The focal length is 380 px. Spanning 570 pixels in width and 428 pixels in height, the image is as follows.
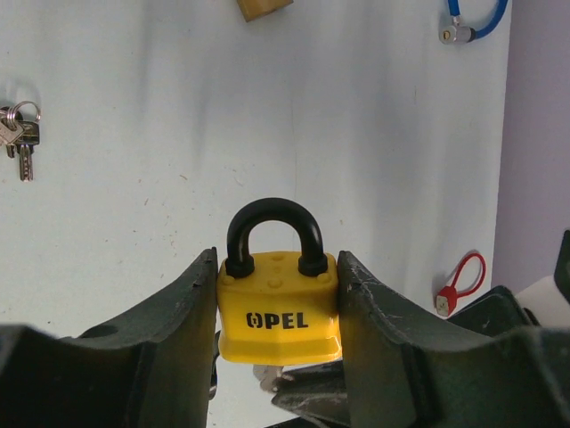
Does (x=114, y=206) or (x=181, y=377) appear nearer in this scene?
(x=181, y=377)

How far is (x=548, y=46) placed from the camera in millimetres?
642

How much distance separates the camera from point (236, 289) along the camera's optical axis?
13.2 cm

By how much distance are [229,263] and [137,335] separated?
61 millimetres

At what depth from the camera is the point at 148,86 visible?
0.304m

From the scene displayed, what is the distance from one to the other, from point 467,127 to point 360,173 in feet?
0.798

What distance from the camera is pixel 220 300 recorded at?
13.4cm

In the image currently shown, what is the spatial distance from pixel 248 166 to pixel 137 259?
129 millimetres

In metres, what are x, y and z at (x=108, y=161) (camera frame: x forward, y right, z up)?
(0.290, -0.134, 0.039)

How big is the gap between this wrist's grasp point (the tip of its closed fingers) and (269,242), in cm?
23.0

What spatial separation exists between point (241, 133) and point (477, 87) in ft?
1.409

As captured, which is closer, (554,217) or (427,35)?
(427,35)

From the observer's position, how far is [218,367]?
35.3 cm

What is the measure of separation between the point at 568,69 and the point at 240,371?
0.682 metres

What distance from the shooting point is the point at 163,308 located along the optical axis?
3.62 inches

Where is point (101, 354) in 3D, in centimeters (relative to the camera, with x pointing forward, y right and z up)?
(4.7, -2.3, -1.7)

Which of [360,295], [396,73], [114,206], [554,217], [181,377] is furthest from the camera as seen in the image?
[554,217]

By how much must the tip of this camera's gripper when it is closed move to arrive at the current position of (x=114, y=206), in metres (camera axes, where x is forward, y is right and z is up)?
(0.145, -0.130, 0.025)

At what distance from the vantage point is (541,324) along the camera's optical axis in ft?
0.601

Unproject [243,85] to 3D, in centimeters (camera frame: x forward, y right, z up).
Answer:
(35.3, -3.8, 11.9)

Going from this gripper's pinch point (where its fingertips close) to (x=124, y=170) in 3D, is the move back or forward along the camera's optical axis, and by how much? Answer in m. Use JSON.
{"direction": "forward", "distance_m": 0.147}

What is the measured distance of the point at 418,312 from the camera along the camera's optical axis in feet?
0.293

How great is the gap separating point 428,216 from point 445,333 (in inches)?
19.13

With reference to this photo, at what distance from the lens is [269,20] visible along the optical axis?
366mm

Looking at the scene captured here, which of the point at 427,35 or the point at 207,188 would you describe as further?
the point at 427,35

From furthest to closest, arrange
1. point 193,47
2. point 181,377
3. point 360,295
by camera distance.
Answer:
point 193,47 > point 360,295 > point 181,377

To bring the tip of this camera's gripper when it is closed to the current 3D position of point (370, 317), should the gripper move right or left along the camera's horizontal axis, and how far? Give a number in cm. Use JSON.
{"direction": "right", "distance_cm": 2.1}
